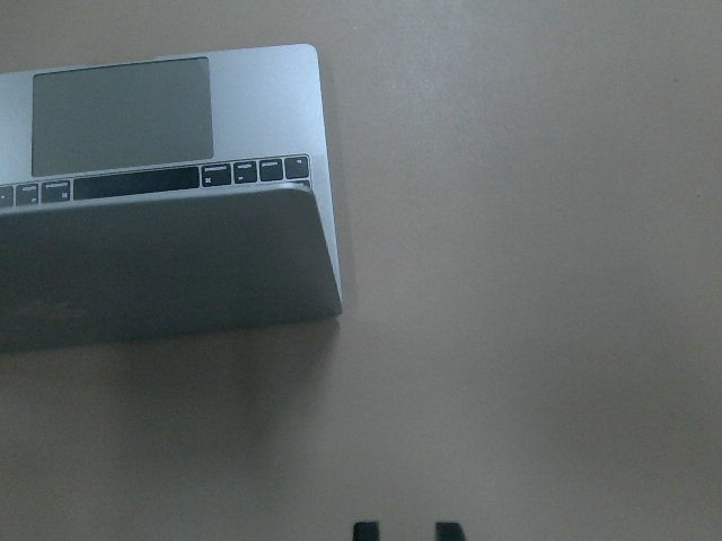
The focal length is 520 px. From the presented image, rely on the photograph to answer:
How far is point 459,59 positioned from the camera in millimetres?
413

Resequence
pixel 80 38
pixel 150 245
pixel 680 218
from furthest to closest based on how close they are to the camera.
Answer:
pixel 80 38 → pixel 680 218 → pixel 150 245

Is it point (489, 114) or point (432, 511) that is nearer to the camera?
point (432, 511)

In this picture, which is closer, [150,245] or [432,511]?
[150,245]

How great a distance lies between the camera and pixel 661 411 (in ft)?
1.193

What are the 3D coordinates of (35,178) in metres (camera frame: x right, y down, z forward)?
(-0.242, -0.067, 0.386)

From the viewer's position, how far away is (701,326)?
14.74 inches

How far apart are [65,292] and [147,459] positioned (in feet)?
0.527

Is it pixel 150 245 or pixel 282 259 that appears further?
pixel 282 259

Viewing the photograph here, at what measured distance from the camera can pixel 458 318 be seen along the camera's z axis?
14.79 inches

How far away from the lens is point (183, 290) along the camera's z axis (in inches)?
10.49

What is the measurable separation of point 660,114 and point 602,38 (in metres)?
0.076

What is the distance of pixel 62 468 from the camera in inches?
14.08

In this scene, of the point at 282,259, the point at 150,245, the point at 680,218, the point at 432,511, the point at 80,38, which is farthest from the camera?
the point at 80,38

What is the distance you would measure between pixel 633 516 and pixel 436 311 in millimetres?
190

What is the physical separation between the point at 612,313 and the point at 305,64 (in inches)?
11.64

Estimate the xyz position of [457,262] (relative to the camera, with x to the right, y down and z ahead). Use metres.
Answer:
(0.070, -0.005, 0.383)

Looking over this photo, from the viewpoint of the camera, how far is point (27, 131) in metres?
0.394

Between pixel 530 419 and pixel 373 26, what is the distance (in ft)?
1.062

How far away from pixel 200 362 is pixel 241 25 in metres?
0.268

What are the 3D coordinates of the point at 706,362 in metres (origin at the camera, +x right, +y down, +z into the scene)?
(0.245, 0.067, 0.370)

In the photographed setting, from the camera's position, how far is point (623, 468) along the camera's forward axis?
35.7 cm

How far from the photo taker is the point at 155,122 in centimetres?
39.4
